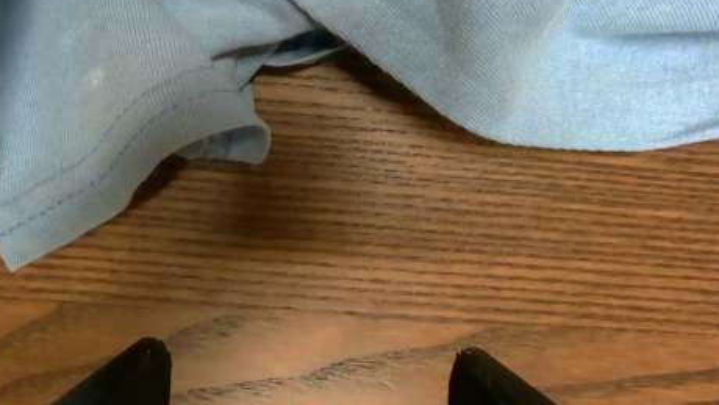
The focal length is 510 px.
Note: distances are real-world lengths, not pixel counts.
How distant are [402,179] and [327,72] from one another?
35 mm

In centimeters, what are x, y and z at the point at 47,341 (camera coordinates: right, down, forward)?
(-8.7, 3.9, 13.5)

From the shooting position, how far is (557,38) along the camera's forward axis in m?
0.129

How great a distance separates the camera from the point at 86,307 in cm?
13.5

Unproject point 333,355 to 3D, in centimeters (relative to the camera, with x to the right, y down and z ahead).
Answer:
(-0.8, 4.3, 14.5)

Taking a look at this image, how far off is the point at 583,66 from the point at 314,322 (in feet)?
0.325

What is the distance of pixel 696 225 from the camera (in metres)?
0.152

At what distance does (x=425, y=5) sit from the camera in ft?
0.360

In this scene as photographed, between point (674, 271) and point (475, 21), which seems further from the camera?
point (674, 271)

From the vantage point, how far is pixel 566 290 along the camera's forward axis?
150 millimetres

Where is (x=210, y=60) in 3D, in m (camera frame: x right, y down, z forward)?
(-0.032, -0.030, 0.104)

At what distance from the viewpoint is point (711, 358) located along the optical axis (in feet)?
0.516

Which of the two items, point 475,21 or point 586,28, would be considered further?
point 586,28

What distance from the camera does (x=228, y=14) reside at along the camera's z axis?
0.358 feet

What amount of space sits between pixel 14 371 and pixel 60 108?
0.262 feet

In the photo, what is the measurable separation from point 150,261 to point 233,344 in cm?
3.3

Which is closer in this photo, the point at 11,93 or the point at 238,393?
the point at 11,93

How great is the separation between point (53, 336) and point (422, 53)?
0.124 metres

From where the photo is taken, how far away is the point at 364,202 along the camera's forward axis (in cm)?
14.1

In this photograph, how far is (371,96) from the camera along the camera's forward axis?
5.41 inches

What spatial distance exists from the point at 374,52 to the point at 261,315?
77mm
